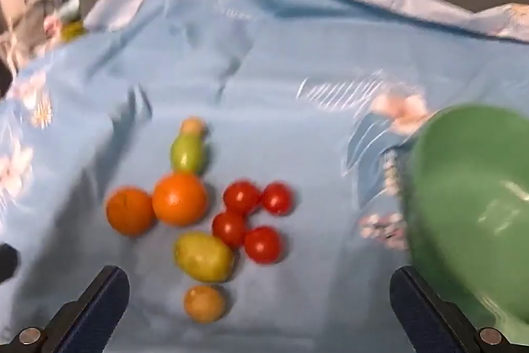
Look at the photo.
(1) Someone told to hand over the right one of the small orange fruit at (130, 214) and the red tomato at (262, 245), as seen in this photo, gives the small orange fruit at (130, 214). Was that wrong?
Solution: yes
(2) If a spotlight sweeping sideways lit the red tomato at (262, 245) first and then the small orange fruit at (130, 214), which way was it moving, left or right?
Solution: left
